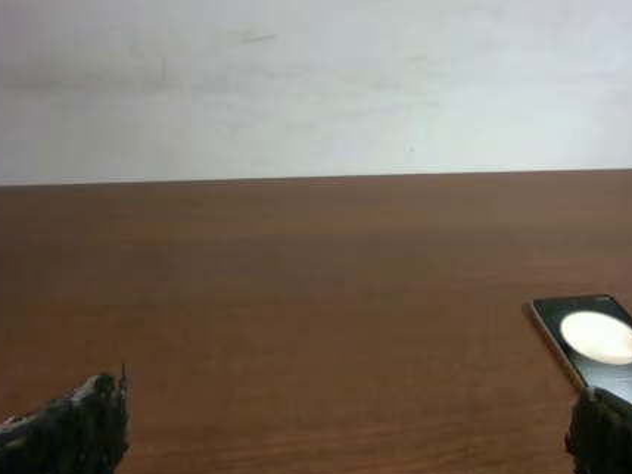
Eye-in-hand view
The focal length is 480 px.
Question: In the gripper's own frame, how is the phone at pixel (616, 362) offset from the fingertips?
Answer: 18.3 centimetres to the right / 15.2 centimetres down / 19.3 centimetres forward

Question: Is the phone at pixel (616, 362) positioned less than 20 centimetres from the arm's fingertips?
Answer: no

